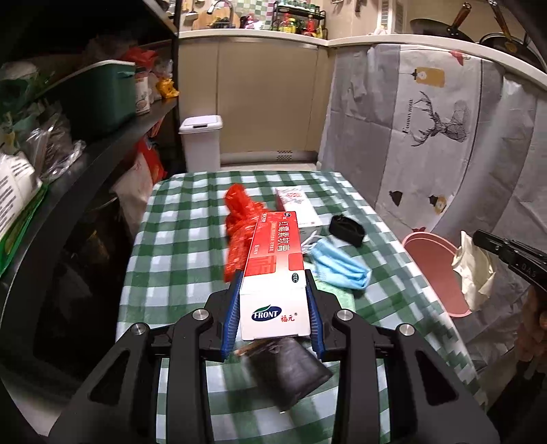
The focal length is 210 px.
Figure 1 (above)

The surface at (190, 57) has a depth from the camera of 0.75 m.
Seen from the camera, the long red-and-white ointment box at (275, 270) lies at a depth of 0.11 m.
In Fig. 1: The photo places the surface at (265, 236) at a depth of 0.15 m.
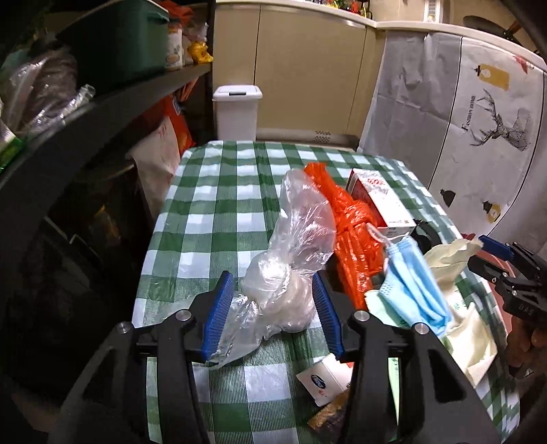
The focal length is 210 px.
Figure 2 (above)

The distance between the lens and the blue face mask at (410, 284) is 0.14 m.
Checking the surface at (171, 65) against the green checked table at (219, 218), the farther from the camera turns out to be the surface at (171, 65).
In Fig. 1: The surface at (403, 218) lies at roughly 0.65 m from the camera.
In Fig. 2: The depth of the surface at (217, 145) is 0.38 m.
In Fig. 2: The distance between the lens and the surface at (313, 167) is 0.18 m.
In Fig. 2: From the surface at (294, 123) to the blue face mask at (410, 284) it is 1.10 m.
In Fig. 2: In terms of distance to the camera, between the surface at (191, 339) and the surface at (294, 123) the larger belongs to the surface at (294, 123).
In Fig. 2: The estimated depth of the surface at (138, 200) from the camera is 0.40 m.
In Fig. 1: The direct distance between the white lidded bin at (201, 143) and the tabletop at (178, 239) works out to 0.67 m.
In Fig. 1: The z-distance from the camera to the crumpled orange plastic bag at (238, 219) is 0.30 m.
